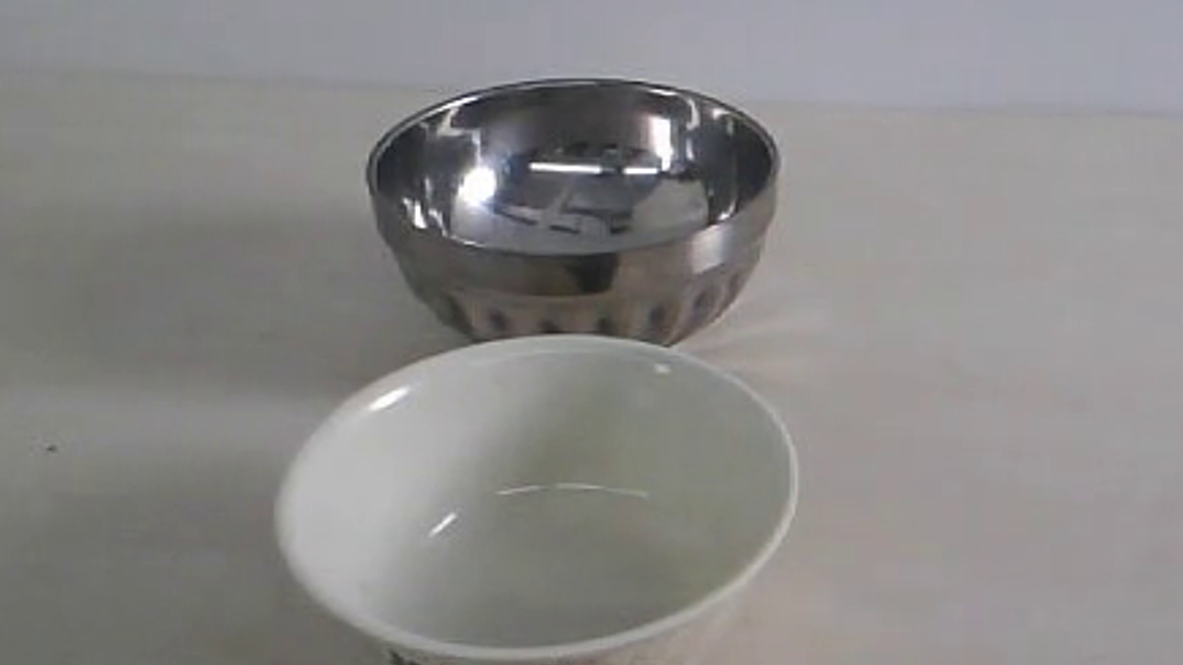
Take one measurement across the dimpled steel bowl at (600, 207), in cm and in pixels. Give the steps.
Actual span ~ 12.7 cm
Edges: (371, 203), (770, 215)
Span in pixels = sqrt((770 - 371)**2 + (215 - 203)**2) = 399 px
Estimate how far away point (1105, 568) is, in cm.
39.7
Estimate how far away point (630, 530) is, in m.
0.389
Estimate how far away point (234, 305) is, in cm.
49.9
